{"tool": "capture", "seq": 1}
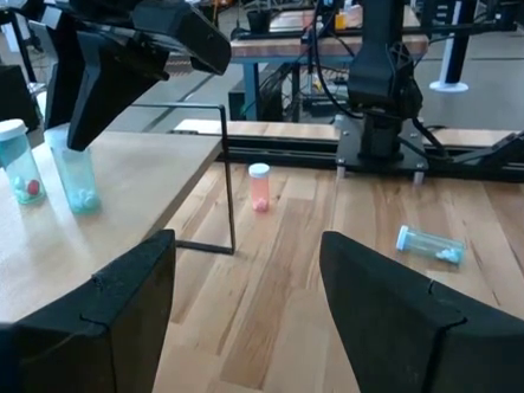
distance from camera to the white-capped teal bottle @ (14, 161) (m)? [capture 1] About 0.286 m from the camera.
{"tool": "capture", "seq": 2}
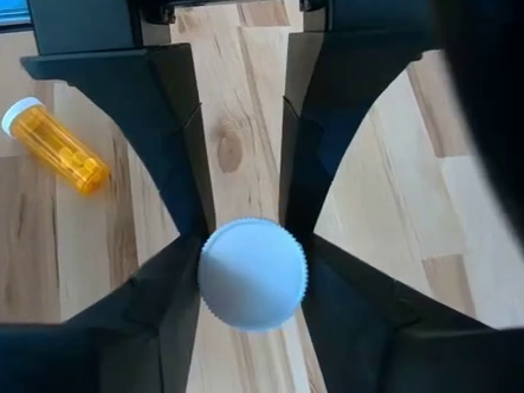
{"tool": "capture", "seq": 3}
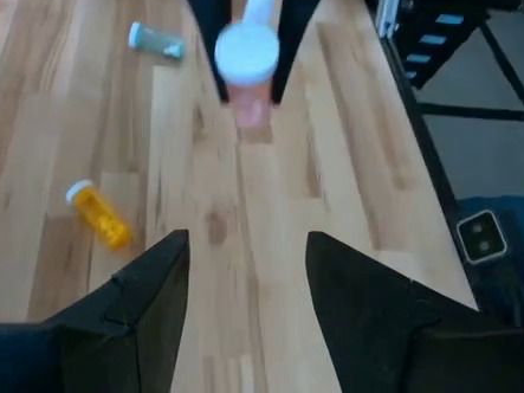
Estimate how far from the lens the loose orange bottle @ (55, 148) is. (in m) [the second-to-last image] The camera is 0.221 m from the loose orange bottle @ (55, 148).
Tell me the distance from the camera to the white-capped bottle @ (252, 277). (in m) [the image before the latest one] 0.089 m or so.
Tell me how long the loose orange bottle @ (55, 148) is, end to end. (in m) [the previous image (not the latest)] Maybe 0.066 m.
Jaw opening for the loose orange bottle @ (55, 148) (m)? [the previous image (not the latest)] I'd estimate 0.024 m.
